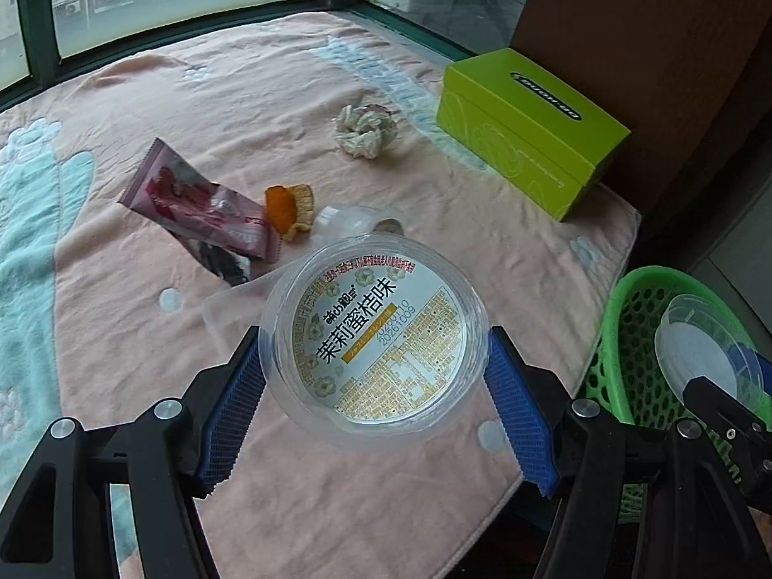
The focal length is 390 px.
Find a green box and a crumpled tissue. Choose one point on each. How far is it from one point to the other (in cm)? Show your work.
Green box: at (526, 134), depth ≈ 38.1 cm
Crumpled tissue: at (365, 130), depth ≈ 38.8 cm
Gap across the image ≈ 17.0 cm
Depth gap = 38.8 − 38.1 = 0.7 cm
Straight-line distance = √(gap across the image² + depth gap²) = √(17.0² + 0.7²) = 17.0 cm
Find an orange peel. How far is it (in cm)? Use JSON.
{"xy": [283, 209], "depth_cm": 30.6}
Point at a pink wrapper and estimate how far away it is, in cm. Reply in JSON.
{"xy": [198, 209], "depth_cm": 27.2}
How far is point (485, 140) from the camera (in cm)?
43.4
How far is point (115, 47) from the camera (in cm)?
48.5
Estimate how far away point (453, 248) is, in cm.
34.4
